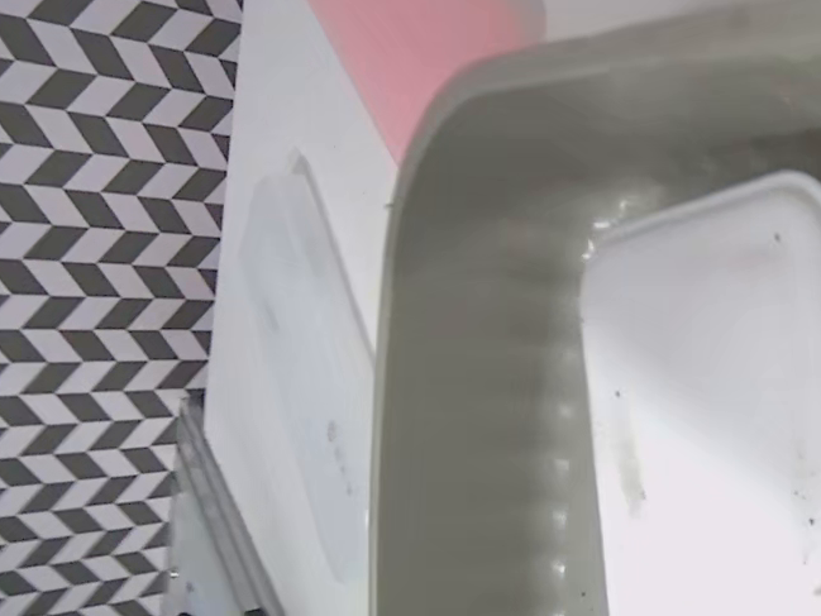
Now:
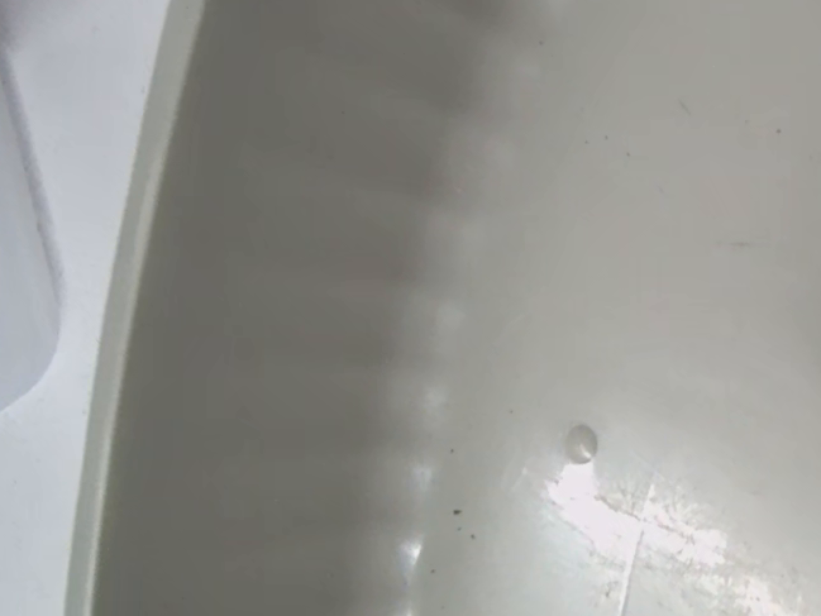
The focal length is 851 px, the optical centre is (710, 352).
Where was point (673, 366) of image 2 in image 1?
hidden
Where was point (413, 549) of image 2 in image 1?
out of view
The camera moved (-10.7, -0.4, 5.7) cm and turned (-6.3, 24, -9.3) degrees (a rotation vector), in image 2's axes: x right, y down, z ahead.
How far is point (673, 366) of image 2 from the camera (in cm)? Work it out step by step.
Match in image 1: hidden, so can't triangulate
Depth ~ 16.4 cm
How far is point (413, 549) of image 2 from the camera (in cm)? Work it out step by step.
Match in image 1: out of view, so can't triangulate
Depth ~ 18.8 cm
